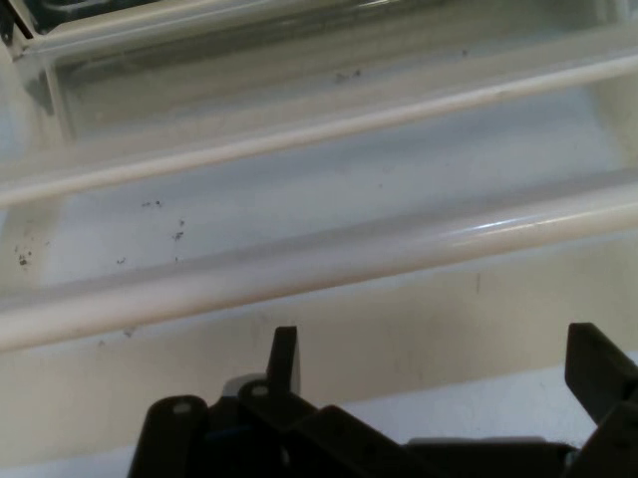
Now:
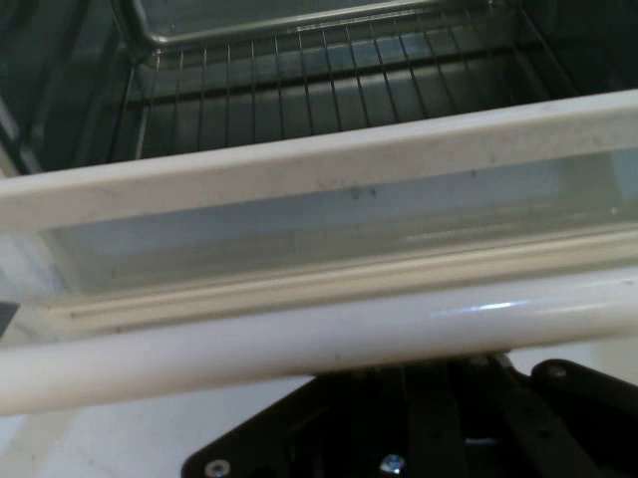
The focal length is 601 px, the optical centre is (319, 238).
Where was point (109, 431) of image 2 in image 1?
[79, 163]
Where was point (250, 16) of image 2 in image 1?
out of view
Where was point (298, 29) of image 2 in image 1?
out of view
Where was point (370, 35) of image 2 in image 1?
out of view
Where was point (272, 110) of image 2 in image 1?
out of view
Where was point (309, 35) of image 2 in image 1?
out of view
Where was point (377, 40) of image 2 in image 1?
out of view
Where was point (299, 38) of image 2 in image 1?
out of view
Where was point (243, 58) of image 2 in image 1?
out of view
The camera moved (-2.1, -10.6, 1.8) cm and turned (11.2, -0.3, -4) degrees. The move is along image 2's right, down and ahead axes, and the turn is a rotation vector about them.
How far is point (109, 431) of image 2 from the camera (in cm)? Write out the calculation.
Same point in image 1: (79, 163)
Lens distortion: small
With the camera's turn undone = (79, 163) rotated by (-11.2, 0.3, 4) degrees = (86, 265)
Parallax in y = 265 - 431 = -166 px
Pixels from centre = 265 - 238 = 27 px
Depth = (focal length × move down - pixels from centre × move ahead) / parallax = (601 × (-10.6) - 27 × 1.8) / (-166) = (-6370.6 - 48.6) / (-166) = -6419.2 / (-166) = 38.7 cm
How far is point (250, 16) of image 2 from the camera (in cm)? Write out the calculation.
Same point in image 1: out of view, so can't triangulate
Estimated depth ≈ 59.8 cm
